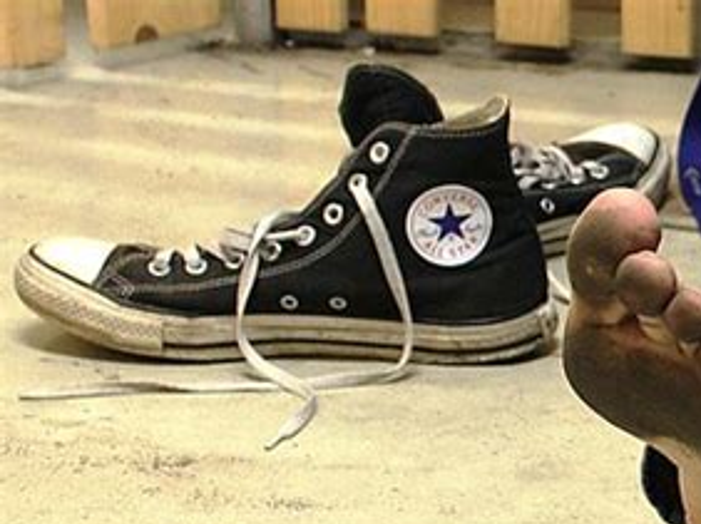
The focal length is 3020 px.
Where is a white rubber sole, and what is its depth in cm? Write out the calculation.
Pixel: (269, 329)
Endpoints: (26, 304), (553, 343)
Apparent size = √((553 − 26)² + (343 − 304)²) = 528 px
Physical size ≈ 28.7 cm
Depth = focal length × physical size ÷ apparent size = 3020 × 28.7 ÷ 528 = 164.2 cm
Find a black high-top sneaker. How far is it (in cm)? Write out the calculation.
Pixel: (334, 254)
Endpoints: (41, 314), (528, 219)
Apparent size = √((528 − 41)² + (314 − 219)²) = 496 px
Physical size ≈ 26.8 cm
Depth = focal length × physical size ÷ apparent size = 3020 × 26.8 ÷ 496 = 163.2 cm
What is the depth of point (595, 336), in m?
1.157
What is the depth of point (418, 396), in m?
1.598
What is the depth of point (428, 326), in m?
1.634
